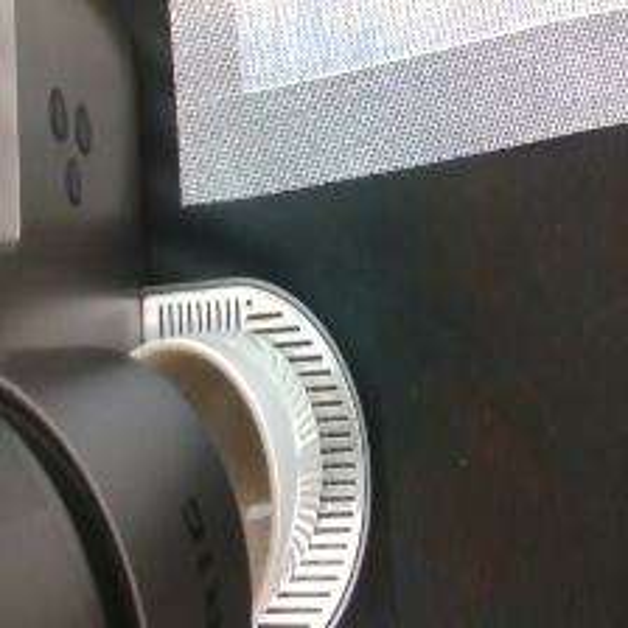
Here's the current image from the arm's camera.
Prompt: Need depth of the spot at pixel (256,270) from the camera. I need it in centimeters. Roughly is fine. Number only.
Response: 41

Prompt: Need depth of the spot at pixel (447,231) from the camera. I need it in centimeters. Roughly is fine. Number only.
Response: 39

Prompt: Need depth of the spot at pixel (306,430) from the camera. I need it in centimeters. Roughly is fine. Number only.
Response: 36

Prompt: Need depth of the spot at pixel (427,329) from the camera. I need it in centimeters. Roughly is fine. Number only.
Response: 39

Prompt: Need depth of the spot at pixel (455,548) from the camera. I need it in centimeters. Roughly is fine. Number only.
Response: 38

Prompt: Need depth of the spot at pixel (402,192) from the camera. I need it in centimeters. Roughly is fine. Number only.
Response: 39

